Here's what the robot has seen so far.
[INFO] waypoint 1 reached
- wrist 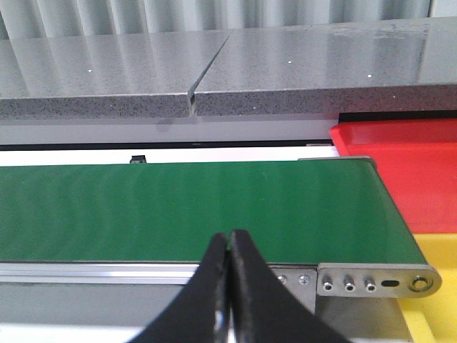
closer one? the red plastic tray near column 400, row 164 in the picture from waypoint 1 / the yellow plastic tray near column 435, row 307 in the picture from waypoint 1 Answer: Between the yellow plastic tray near column 435, row 307 in the picture from waypoint 1 and the red plastic tray near column 400, row 164 in the picture from waypoint 1, the nearer to the camera turns out to be the yellow plastic tray.
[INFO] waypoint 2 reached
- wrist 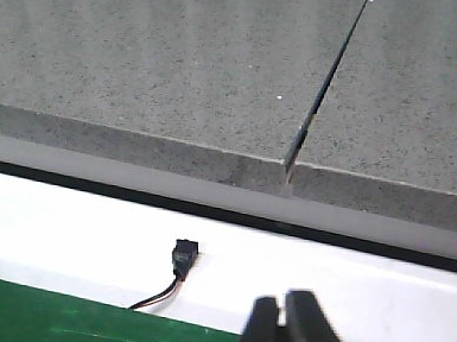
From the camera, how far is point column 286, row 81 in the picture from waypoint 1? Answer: The scene depth at point column 286, row 81 in the picture from waypoint 1 is 53.9 cm.
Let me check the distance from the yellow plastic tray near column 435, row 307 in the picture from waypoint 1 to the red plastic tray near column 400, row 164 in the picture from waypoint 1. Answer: Taking depth into account, the yellow plastic tray near column 435, row 307 in the picture from waypoint 1 and the red plastic tray near column 400, row 164 in the picture from waypoint 1 are 24.1 cm apart.
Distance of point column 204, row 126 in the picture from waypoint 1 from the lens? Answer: Point column 204, row 126 in the picture from waypoint 1 sits 56.0 cm from the camera.
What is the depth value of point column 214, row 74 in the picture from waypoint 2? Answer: In camera coordinates, point column 214, row 74 in the picture from waypoint 2 has a depth of 64.1 cm.
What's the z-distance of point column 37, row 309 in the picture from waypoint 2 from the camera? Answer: As far as I can tell, point column 37, row 309 in the picture from waypoint 2 is 41.4 cm from the camera.
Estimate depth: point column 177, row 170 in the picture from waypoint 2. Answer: The image puts point column 177, row 170 in the picture from waypoint 2 at a depth of 55.9 cm.
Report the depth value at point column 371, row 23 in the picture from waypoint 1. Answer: As far as I can tell, point column 371, row 23 in the picture from waypoint 1 is 100.0 cm from the camera.
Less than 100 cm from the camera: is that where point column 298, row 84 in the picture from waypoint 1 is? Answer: yes
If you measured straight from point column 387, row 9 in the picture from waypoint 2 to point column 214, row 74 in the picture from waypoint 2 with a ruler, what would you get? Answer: Point column 214, row 74 in the picture from waypoint 2 lies at a distance from point column 387, row 9 in the picture from waypoint 2 of about 31.1 cm.
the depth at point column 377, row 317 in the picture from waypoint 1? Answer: The z-distance from the camera to point column 377, row 317 in the picture from waypoint 1 is 26.8 cm.
